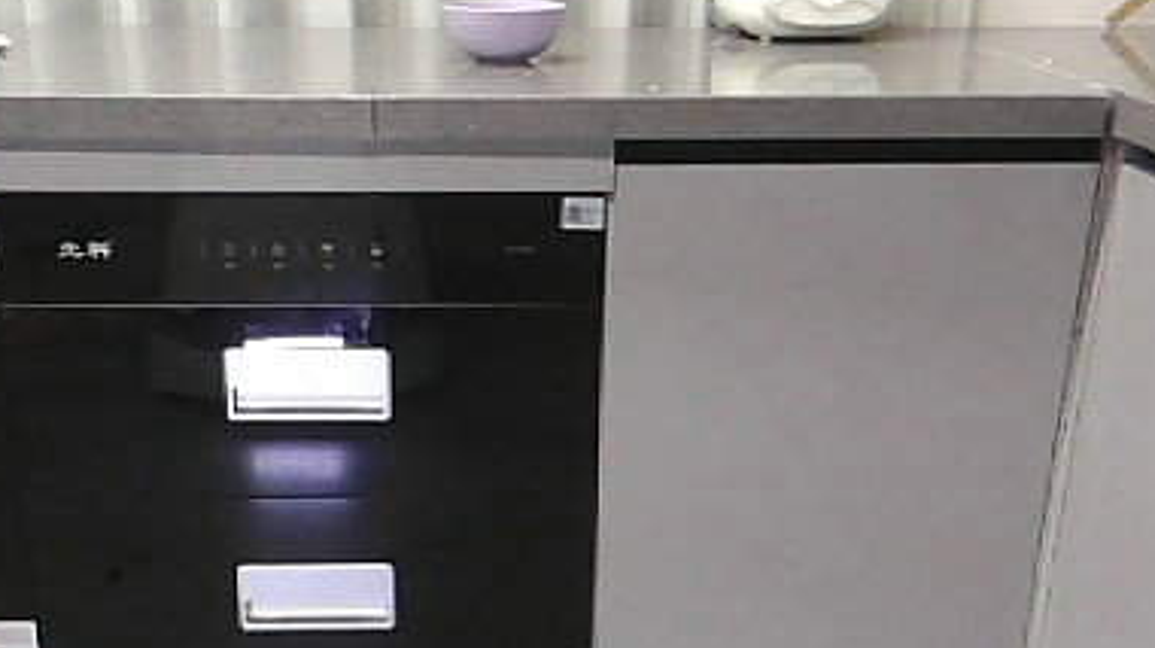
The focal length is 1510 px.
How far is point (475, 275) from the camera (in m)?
1.446
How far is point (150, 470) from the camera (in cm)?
151.7
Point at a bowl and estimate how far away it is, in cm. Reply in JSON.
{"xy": [503, 28], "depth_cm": 154.5}
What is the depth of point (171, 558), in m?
1.558
